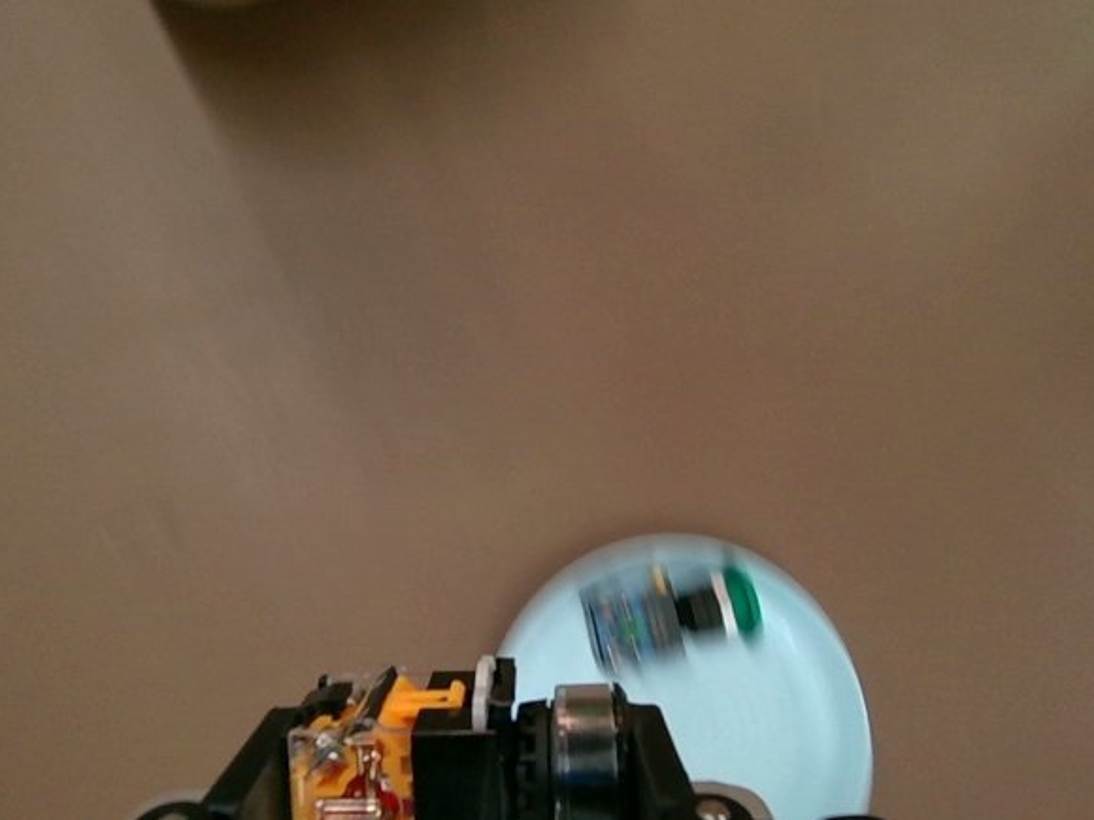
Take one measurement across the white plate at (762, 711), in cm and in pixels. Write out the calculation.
Actual size ≈ 16.9 cm
Edge pixels: (550, 584), (870, 743)
Size in the image = √((870 - 550)² + (743 - 584)²) = 357 px
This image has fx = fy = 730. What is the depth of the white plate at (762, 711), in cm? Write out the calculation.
Depth = focal length · actual size / size in the image = 730 · 16.9 / 357 = 34.6 cm
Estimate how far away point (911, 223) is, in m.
0.404
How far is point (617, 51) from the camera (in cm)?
40.9
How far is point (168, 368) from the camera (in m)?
0.364
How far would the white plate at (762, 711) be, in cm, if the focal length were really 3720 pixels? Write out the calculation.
Depth = focal length · actual size / size in the image = 3720 · 16.9 / 357 = 176.1 cm
